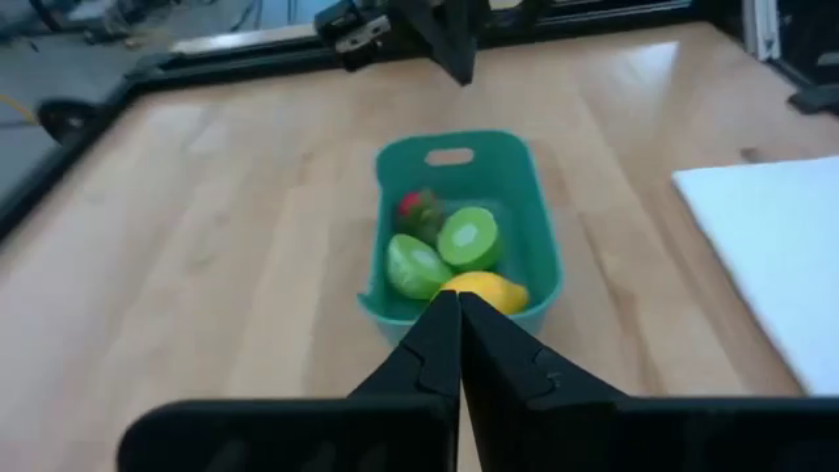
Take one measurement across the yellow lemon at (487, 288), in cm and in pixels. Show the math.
Actual span: about 3.9 cm
Opposite edges: (456, 277), (526, 304)
Apparent span = sqrt((526 - 456)^2 + (304 - 277)^2) = 75 px
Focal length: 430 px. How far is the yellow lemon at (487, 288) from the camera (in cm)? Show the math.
Depth = focal length * actual span / apparent span = 430 * 3.9 / 75 = 22.4 cm
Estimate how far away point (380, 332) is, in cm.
26.2
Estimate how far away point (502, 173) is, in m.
0.300
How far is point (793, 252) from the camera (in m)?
0.253
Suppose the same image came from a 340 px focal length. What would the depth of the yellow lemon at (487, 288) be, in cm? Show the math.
Depth = focal length * actual span / apparent span = 340 * 3.9 / 75 = 17.7 cm
